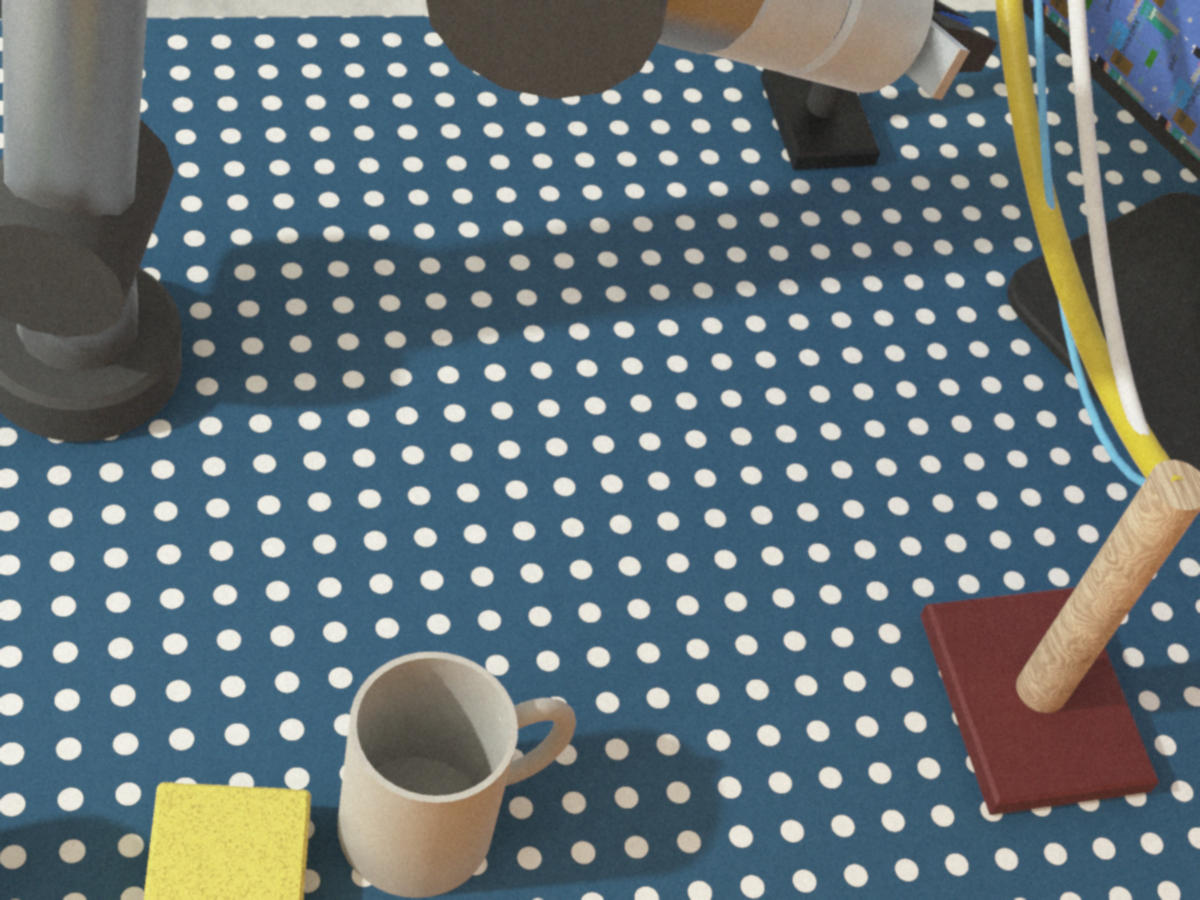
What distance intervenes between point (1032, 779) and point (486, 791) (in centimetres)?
29.3

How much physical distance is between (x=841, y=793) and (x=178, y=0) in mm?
1510

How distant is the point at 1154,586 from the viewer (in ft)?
3.617

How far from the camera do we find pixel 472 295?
3.763 ft

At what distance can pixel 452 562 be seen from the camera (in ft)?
3.423

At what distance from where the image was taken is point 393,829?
34.79 inches

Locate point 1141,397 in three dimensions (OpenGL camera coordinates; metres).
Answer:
(0.307, 0.030, -1.166)

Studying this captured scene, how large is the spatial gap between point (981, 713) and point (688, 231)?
1.125 ft

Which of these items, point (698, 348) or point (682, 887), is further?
point (698, 348)

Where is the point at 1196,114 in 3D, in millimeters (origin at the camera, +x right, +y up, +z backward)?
(328, 184, -1130)

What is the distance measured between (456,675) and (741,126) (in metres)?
0.483

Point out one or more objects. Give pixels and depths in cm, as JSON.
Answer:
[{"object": "mug", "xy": [434, 752], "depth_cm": 96.8}]

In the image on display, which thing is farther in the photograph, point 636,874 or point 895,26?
point 636,874

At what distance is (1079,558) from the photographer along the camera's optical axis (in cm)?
110.6

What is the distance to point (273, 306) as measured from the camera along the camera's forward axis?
112.1cm

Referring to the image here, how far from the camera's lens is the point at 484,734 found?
0.928 meters

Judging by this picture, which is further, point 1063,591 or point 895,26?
point 1063,591

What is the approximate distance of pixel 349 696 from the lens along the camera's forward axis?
3.250 ft
